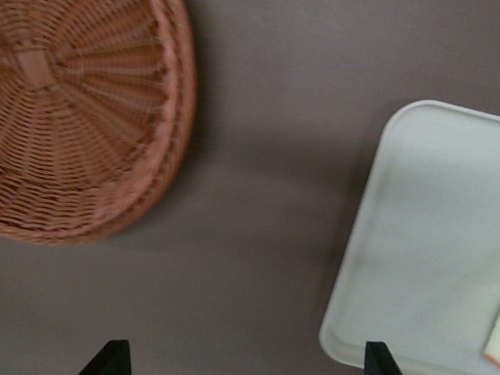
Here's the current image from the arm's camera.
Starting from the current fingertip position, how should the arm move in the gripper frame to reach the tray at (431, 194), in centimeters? right by 14.5; up by 4.2; forward by 19.1
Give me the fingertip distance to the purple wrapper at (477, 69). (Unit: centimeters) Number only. Not visible.
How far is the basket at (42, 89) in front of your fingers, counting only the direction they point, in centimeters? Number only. 20.1
